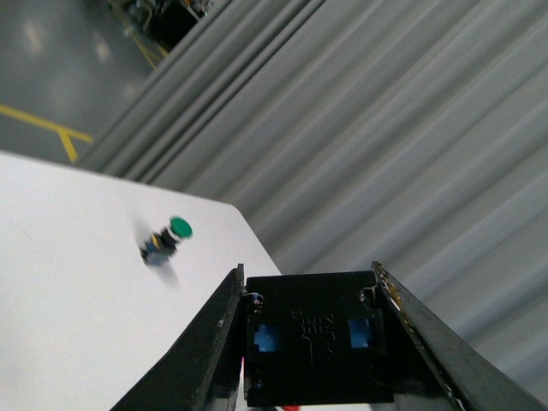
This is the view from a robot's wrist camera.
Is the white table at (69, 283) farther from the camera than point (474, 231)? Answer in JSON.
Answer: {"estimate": false}
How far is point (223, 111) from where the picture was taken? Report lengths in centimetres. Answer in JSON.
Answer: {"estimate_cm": 109.2}
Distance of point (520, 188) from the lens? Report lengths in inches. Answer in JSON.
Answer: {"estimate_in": 34.4}
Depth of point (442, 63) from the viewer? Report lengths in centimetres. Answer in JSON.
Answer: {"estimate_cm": 93.4}
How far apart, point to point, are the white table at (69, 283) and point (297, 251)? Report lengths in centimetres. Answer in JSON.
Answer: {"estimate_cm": 70.1}
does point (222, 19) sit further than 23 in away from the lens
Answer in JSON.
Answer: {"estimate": true}
